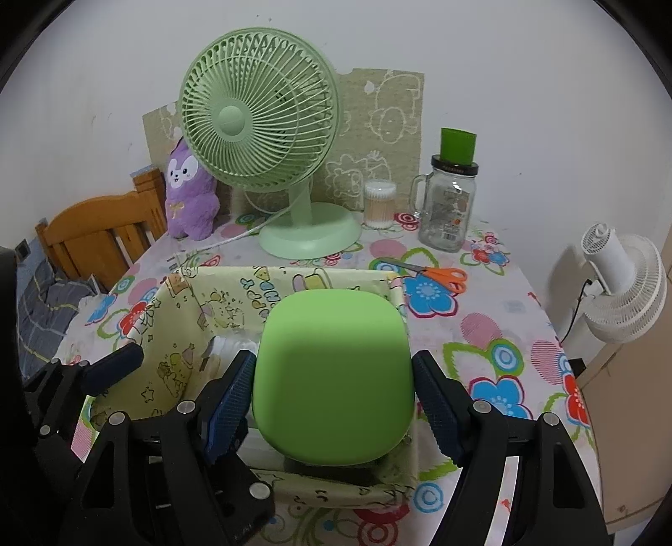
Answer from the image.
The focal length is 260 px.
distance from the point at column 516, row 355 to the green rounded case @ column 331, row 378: 23.9 cm
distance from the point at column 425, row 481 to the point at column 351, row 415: 12.7 cm
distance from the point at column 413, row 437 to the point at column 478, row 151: 50.3 cm
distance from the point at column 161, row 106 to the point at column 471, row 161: 61.2 cm
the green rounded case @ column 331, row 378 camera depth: 10.9 cm
